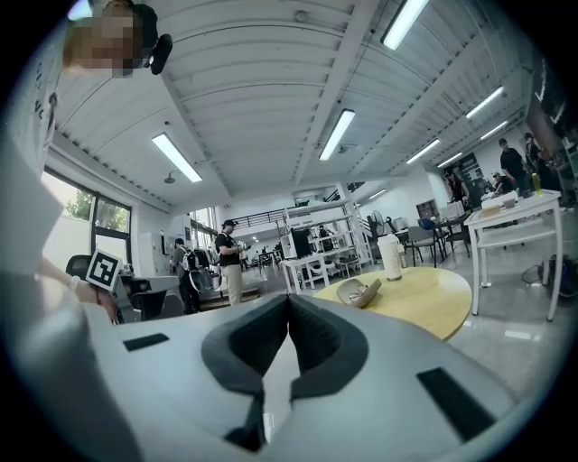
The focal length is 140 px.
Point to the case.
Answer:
[361,292]

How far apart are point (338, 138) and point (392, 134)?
161.5 cm

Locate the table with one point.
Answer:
[428,303]

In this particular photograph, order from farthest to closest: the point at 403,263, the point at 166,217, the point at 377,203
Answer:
1. the point at 377,203
2. the point at 166,217
3. the point at 403,263

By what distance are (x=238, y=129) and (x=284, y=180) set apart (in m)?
2.10

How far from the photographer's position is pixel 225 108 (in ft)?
4.43

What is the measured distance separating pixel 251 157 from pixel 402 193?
495.6 centimetres

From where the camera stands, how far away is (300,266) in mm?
2969

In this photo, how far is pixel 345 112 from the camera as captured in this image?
1.43 m

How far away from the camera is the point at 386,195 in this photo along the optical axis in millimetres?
4359

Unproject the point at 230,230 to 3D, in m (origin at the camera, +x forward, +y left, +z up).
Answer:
(2.375, 1.039, -0.039)

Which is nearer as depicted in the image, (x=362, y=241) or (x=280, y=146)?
(x=280, y=146)

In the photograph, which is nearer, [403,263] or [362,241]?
[403,263]

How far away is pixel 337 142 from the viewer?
203.4 cm

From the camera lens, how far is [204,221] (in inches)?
176.02

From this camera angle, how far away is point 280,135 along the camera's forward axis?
2.13 meters

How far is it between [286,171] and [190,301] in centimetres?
371.0

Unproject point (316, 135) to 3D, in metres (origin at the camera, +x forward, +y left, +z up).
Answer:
(2.051, -0.490, 1.588)

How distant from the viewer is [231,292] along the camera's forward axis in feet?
6.83
